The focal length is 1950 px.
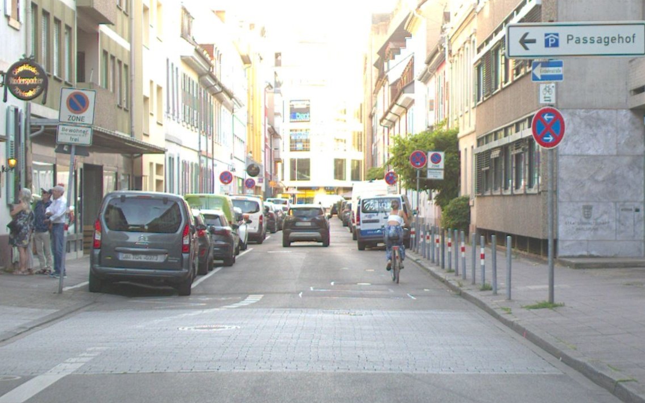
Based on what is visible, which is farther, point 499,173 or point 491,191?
point 491,191

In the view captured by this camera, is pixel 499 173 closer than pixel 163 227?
No

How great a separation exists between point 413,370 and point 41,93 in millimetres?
20296

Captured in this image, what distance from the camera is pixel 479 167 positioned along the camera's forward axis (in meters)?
75.7

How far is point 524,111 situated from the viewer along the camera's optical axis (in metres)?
55.7

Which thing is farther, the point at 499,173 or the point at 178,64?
the point at 178,64

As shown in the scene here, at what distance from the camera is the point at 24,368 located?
61.4 ft

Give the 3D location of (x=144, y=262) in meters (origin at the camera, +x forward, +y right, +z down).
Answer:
(33.70, -3.06, 1.05)

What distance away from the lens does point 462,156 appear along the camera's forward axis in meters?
66.2

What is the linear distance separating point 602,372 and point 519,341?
156 inches

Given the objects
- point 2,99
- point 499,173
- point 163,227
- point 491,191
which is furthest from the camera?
point 491,191

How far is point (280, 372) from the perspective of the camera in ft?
58.1

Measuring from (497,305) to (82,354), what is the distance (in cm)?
1135

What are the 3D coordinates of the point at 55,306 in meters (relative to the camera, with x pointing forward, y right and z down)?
(29.04, -3.96, 1.55)

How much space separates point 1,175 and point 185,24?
4235cm

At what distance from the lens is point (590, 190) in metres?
45.9

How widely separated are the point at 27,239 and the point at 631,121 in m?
15.3

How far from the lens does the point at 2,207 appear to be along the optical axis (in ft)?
120

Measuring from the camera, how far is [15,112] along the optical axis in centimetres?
3817

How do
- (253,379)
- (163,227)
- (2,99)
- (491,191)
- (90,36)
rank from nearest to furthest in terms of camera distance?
(253,379) < (163,227) < (2,99) < (90,36) < (491,191)

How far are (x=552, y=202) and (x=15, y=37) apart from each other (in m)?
15.4

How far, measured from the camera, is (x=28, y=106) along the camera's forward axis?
1552 inches

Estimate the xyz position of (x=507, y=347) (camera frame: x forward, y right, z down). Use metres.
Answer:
(20.97, 2.00, 1.57)
